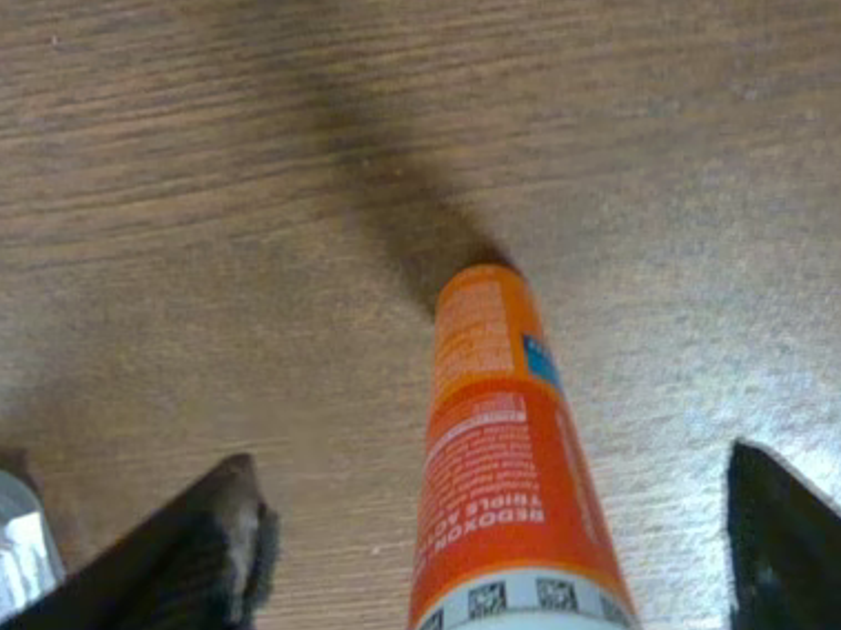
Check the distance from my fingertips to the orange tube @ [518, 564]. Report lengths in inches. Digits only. 0.7
